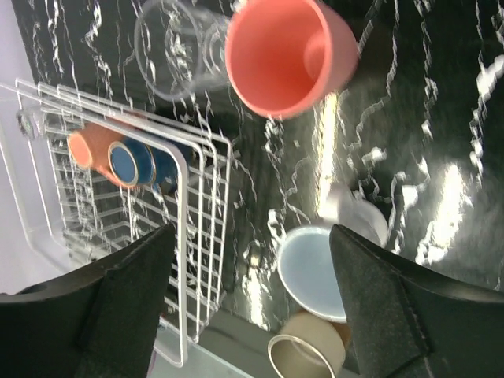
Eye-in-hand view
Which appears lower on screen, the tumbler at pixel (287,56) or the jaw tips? The jaw tips
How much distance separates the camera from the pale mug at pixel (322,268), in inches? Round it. 12 inches
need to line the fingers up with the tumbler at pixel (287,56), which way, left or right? Right
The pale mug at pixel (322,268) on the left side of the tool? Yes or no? No
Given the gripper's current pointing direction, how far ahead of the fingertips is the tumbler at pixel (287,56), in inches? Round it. 7 inches
